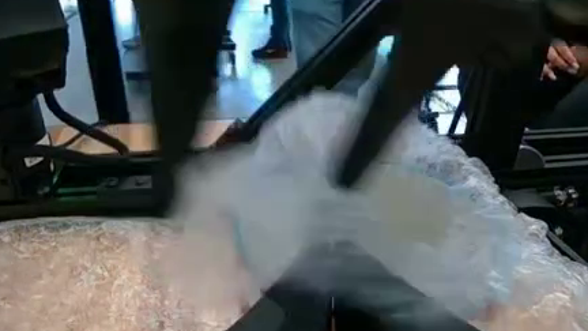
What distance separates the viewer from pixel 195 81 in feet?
0.487

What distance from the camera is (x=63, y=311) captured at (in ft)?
0.763

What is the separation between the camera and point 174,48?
0.140 m

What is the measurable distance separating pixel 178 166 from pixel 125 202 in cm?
17.7

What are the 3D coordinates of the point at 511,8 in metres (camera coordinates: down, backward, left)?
(-0.034, -0.098, -0.048)

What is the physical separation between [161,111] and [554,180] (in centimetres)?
35.7

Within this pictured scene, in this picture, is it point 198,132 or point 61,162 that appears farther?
point 61,162

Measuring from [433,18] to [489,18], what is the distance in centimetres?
1.3

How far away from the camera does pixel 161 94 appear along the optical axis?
0.142 metres

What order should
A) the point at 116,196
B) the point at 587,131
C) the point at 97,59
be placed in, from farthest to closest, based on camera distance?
the point at 97,59, the point at 587,131, the point at 116,196

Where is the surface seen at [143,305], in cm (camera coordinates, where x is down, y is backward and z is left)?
(7.6, -23.4, 8.1)

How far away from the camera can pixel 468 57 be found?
0.105 m

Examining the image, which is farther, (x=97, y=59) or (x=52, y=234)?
(x=97, y=59)

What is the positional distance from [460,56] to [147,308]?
202 mm

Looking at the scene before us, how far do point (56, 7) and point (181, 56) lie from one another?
0.621 ft

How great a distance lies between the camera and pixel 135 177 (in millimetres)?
339

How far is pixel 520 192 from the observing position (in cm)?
36.5

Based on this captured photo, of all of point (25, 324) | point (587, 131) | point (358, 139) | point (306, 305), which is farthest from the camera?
point (587, 131)

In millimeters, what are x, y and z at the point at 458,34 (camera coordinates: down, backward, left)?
(-31, -106, -39)

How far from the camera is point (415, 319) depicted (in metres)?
0.065

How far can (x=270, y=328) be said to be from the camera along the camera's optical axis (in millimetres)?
62

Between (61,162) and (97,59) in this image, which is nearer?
(61,162)

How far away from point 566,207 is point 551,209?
0.083 feet
